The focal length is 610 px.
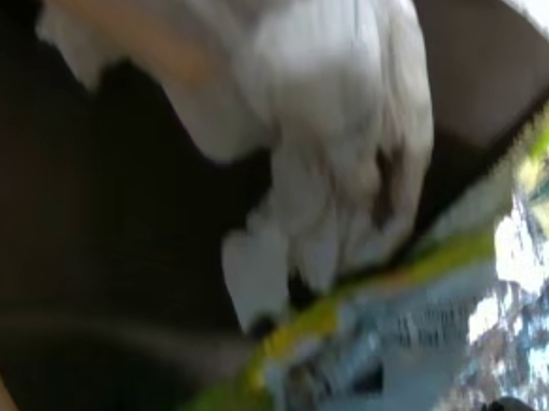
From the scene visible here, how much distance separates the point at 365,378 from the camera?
0.080 metres

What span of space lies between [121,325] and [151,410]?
0.86 inches

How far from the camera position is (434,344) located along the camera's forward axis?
0.257ft

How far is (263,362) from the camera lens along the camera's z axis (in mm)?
80

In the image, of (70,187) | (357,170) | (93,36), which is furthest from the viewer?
(70,187)

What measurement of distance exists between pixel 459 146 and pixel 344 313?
0.065 meters

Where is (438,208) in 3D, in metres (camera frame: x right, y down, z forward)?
(0.036, 0.001, 0.132)

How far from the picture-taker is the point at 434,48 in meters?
0.129

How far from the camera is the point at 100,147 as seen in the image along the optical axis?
5.64 inches

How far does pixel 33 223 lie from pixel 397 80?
9.3cm

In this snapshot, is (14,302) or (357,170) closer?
(357,170)

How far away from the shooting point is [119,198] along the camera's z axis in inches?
5.66

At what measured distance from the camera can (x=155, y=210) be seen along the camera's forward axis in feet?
0.468

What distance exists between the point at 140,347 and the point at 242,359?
0.081 ft

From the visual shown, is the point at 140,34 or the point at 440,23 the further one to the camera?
the point at 440,23

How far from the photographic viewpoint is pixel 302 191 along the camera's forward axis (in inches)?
4.33

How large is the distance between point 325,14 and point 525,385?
0.081 metres

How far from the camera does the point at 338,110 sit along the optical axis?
89mm

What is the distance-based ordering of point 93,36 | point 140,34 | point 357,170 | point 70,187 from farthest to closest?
1. point 70,187
2. point 93,36
3. point 357,170
4. point 140,34

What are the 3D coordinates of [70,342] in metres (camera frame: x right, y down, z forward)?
(-0.049, 0.033, 0.150)

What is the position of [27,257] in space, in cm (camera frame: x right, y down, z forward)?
(-5.9, 1.2, 14.9)
